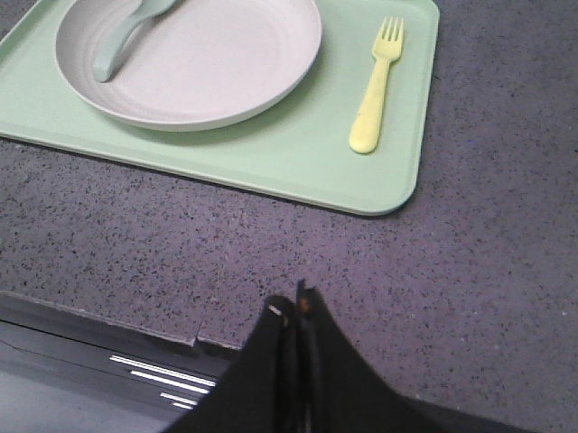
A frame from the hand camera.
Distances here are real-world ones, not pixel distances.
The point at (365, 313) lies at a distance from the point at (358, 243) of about 5.0 cm.
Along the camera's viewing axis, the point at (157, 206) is 32.6 cm out.
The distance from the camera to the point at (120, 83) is 38.6 cm.
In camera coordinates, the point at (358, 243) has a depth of 30.9 cm.
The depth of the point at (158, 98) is 37.8 cm.
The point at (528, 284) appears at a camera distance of 29.3 cm.
